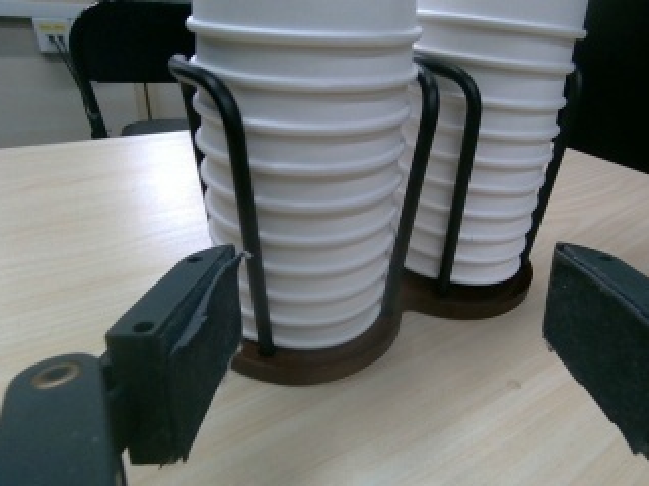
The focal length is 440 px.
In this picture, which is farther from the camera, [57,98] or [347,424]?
[57,98]

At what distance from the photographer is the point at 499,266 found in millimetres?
240

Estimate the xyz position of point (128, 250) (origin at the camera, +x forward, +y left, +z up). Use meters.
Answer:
(0.289, 0.125, -0.005)

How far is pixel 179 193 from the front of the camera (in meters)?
0.366

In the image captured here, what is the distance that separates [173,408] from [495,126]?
0.608 feet

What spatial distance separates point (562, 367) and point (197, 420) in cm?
19.7

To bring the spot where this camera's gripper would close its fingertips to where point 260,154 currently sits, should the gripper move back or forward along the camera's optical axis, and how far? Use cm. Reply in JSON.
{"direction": "forward", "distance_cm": 4.3}

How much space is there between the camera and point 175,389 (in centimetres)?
7.2

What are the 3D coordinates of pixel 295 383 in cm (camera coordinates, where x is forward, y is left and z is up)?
(19.9, 1.3, -6.3)

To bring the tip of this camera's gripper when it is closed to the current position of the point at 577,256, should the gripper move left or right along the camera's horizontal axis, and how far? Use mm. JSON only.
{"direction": "right", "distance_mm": 36}

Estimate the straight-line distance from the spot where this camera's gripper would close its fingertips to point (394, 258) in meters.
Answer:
0.098

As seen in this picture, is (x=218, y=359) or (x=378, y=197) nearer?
(x=218, y=359)

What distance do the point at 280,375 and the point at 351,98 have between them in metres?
0.121

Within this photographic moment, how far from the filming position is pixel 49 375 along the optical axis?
0.065 metres

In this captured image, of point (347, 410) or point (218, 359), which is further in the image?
point (347, 410)

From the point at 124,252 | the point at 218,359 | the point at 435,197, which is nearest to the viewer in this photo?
the point at 218,359

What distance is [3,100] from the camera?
1280 mm

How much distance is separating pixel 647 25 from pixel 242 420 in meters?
1.070

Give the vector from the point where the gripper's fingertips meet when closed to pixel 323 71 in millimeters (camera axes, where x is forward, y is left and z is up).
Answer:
(29, 17, 63)

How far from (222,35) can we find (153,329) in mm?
106

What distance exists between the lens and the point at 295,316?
19.4 cm

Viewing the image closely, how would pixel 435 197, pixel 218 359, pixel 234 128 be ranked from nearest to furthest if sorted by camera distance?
pixel 218 359 → pixel 234 128 → pixel 435 197

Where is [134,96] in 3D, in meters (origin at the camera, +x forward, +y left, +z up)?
(1.463, 0.614, 0.478)

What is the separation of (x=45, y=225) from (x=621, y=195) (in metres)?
0.494

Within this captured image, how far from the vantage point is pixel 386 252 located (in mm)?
206

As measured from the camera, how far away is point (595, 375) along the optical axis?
0.081 meters

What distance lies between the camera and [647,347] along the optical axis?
6.8cm
